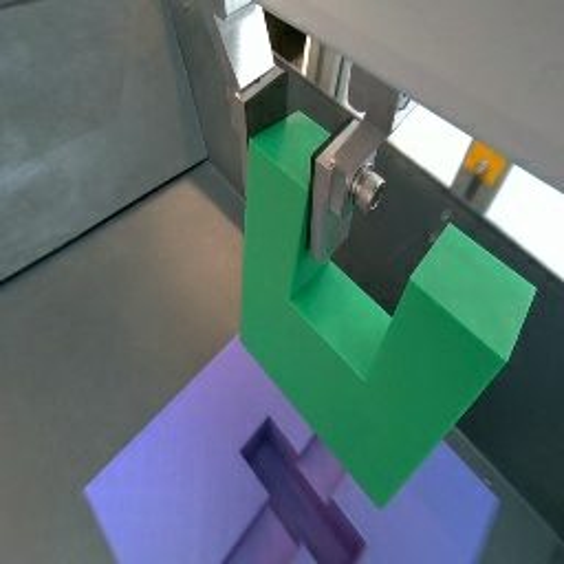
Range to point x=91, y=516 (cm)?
28.9
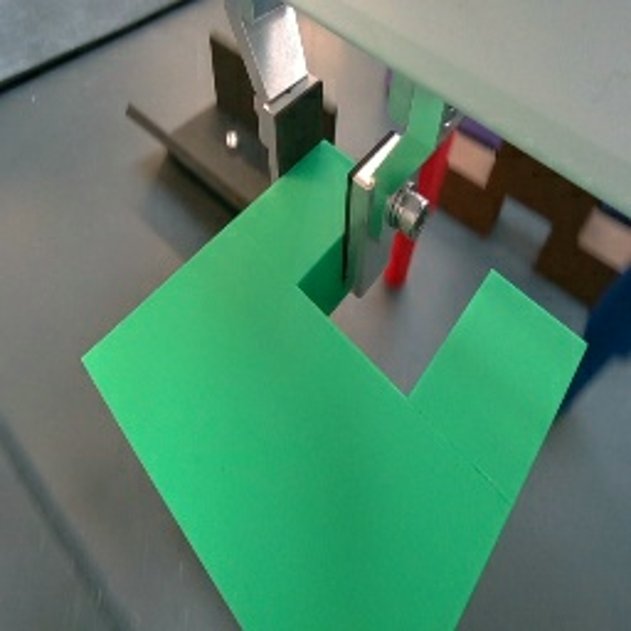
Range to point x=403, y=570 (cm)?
8.8
